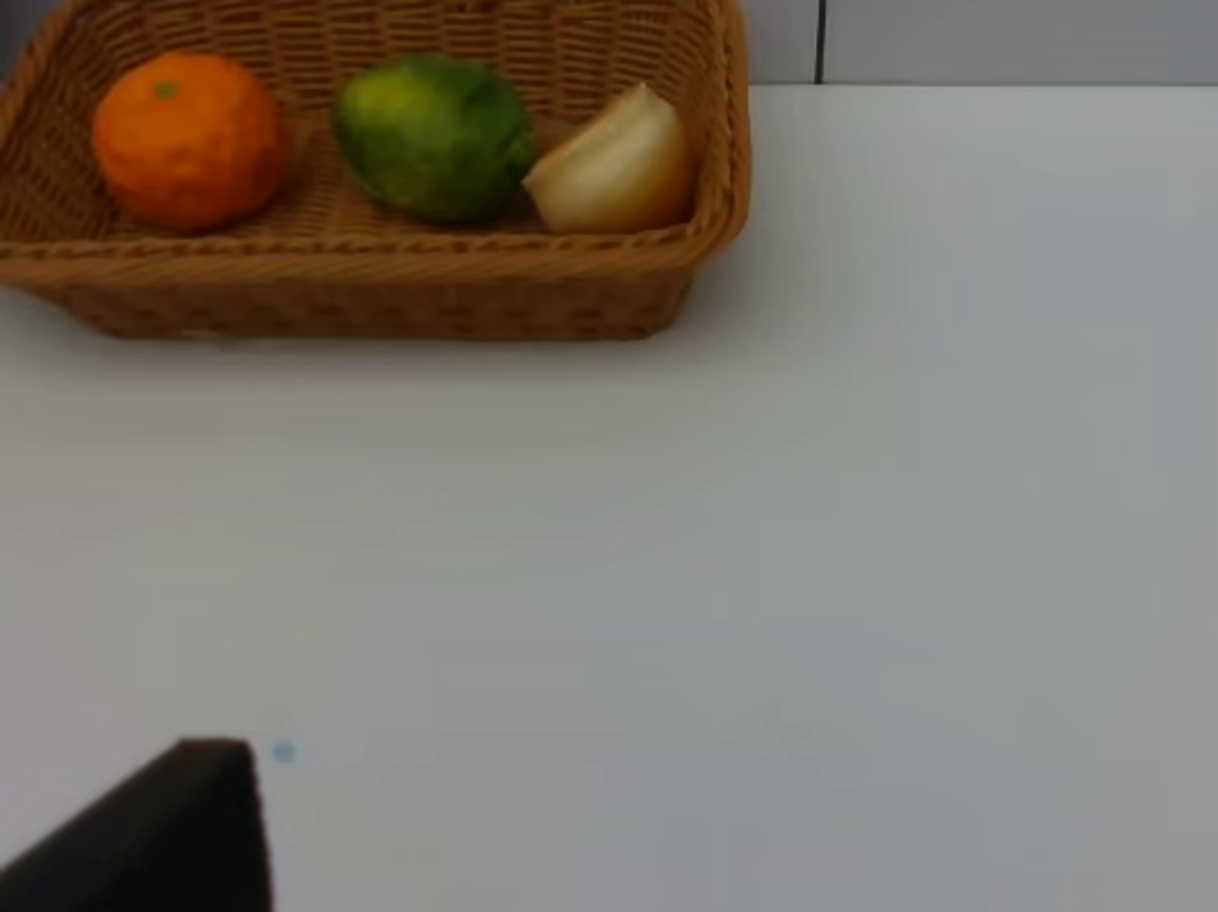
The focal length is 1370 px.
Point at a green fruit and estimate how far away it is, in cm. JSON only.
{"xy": [434, 128], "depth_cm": 53.4}
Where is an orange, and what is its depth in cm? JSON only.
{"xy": [190, 140], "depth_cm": 53.4}
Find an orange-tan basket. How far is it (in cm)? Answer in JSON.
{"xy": [327, 265], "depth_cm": 48.2}
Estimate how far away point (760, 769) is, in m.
0.413
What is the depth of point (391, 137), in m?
0.538
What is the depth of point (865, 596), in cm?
45.9
